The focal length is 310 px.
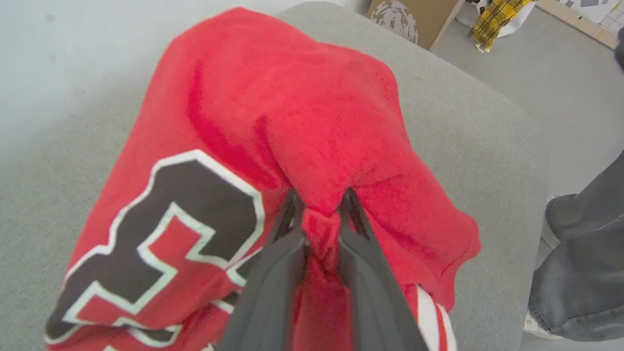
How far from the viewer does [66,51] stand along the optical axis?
0.383 metres

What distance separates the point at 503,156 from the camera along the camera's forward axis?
378 mm

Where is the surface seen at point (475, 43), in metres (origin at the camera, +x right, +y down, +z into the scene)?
(0.662, -0.533, 1.167)

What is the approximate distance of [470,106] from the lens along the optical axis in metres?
0.413

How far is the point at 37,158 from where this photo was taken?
283 mm

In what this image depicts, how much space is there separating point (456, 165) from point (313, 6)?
35.7cm

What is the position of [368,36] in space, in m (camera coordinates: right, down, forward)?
(0.089, -0.218, 0.466)

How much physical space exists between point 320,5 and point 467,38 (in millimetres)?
959

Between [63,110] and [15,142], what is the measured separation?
0.067 meters

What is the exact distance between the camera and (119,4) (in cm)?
39.6

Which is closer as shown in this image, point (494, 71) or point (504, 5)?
point (504, 5)

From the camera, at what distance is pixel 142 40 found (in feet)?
1.503

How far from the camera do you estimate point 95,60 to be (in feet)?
1.383

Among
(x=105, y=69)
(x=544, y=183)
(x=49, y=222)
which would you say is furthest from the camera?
(x=105, y=69)

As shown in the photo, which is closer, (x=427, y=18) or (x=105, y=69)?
(x=105, y=69)

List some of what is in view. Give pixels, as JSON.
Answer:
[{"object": "garment", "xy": [284, 140]}]

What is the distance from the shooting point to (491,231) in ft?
1.054

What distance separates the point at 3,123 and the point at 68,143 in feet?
0.564
